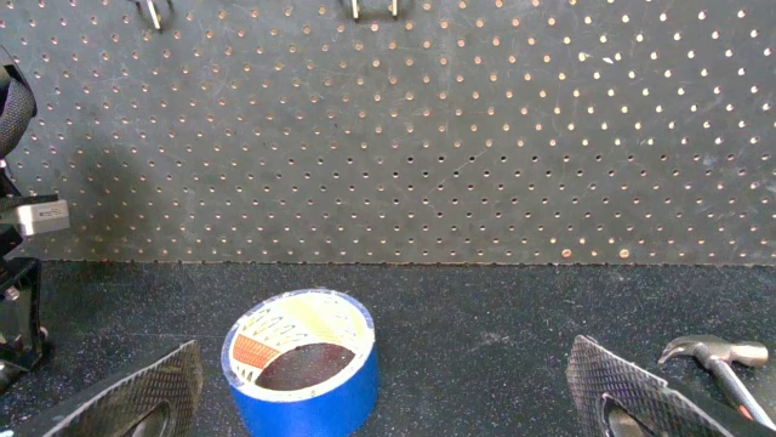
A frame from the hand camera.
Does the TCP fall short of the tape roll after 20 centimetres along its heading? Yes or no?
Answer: no
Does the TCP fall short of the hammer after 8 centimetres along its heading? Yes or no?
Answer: yes
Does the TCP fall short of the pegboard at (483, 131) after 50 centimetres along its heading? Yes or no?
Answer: no
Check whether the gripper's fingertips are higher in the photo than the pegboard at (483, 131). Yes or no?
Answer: no
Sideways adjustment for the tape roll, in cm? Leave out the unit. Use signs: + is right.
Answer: -6.7
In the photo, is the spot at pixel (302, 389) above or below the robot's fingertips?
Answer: below
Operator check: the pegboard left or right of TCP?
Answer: right
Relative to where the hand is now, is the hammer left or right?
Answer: right
